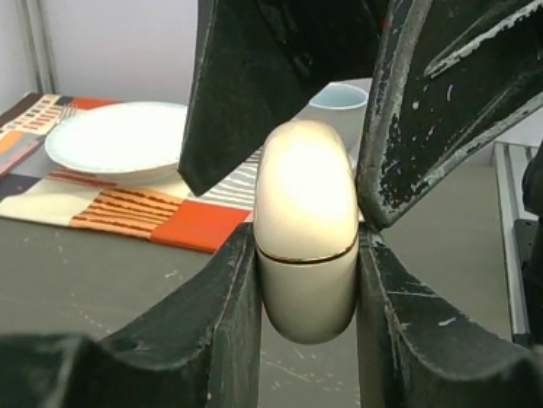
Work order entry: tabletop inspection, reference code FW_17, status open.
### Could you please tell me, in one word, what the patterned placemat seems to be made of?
Fabric

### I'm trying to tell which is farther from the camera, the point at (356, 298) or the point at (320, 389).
The point at (320, 389), I'd say.

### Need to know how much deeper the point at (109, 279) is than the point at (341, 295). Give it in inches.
Just about 16.5 in.

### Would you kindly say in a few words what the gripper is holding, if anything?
A smooth, rounded pale peach case

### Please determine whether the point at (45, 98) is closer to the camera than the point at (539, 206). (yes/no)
no

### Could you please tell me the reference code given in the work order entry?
The reference code is FW_17.

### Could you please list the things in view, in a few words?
Gripper, rounded pale case, plate, cup, patterned placemat, table

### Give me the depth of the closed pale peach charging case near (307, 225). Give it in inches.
That's 4.6 in.

